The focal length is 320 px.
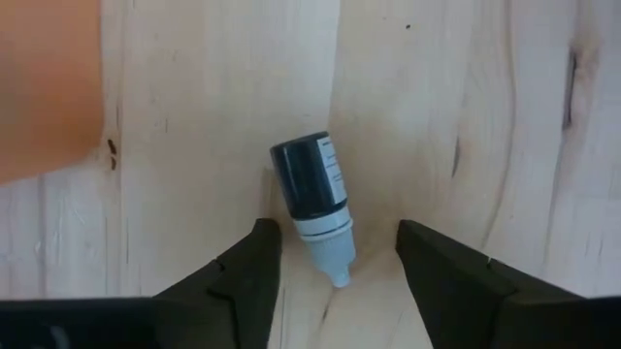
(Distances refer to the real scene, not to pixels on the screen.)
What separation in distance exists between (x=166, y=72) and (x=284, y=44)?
0.133 feet

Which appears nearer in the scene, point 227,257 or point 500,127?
point 227,257

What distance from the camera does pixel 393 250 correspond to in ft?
0.364

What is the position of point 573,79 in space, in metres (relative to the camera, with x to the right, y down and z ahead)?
(0.088, -0.033, 0.105)

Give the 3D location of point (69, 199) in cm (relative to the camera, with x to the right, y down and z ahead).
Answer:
(-8.5, 0.7, 10.9)

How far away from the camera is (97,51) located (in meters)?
0.104

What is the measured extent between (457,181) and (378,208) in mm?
29

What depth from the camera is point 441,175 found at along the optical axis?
0.355 feet

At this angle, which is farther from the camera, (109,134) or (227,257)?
(109,134)

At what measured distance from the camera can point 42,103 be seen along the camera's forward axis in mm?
100

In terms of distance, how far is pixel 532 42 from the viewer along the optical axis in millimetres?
104

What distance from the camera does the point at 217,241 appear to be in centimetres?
11.0

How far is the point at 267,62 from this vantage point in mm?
104

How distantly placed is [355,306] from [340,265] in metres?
0.025

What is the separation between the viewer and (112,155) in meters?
0.107

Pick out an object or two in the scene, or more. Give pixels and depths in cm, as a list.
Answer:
- dark food coloring bottle (312, 194): 9.2 cm

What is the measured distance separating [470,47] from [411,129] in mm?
33
